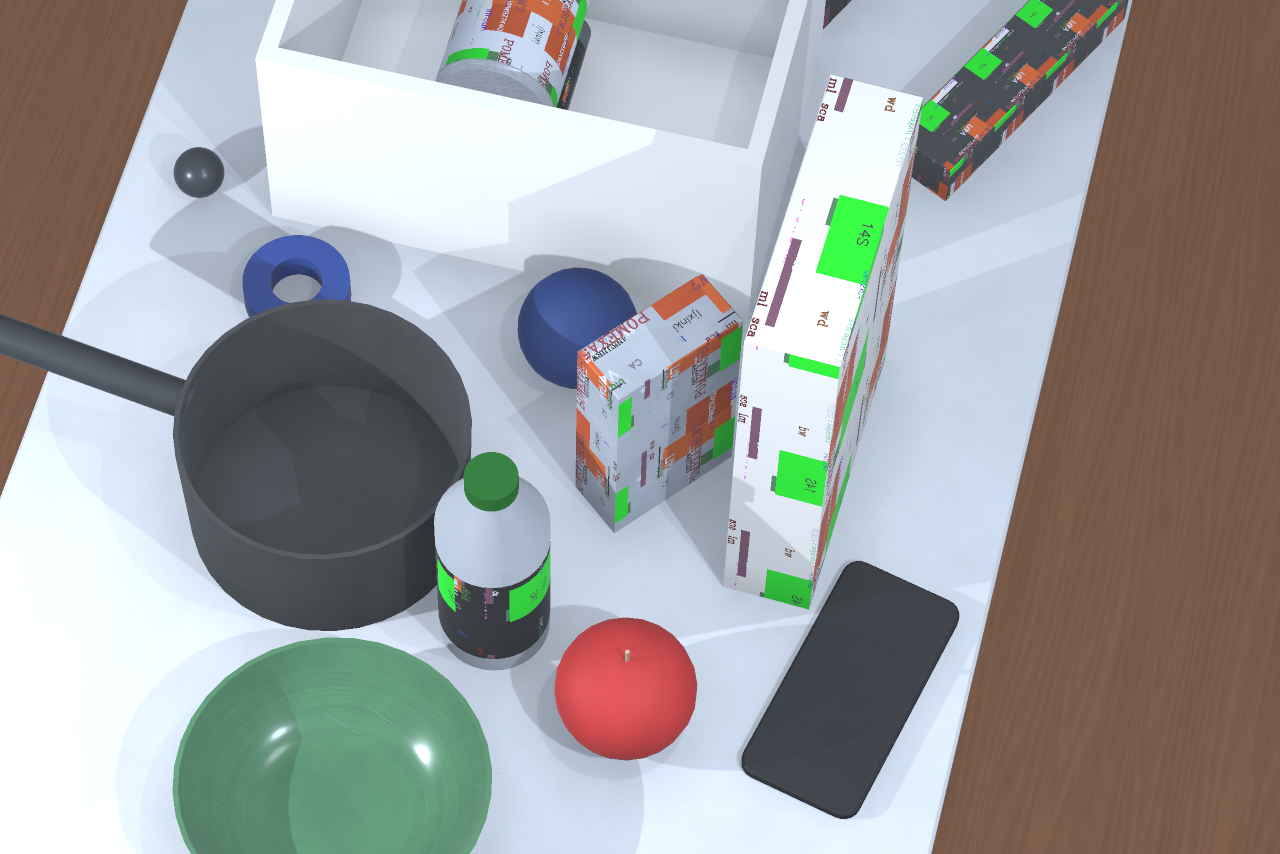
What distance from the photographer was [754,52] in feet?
8.344

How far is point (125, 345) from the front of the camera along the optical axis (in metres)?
2.435

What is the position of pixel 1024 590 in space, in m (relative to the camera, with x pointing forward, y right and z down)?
(3.204, 0.305, 0.130)

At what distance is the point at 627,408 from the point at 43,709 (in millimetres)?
381

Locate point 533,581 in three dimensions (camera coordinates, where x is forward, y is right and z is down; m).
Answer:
(2.257, -0.059, 0.086)

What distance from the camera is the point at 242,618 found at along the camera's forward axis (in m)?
2.347

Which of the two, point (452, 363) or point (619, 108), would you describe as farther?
point (619, 108)

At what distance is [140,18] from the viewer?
136.05 inches

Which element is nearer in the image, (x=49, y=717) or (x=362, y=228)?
(x=49, y=717)

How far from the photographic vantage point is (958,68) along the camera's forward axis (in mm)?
2547

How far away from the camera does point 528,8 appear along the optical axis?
241.7 centimetres

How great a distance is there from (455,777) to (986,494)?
367mm

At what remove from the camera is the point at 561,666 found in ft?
7.470

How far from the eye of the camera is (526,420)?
2.415m

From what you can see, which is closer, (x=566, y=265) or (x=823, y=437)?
(x=823, y=437)

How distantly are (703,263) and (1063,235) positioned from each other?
237 mm

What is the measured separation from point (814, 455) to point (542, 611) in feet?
0.668
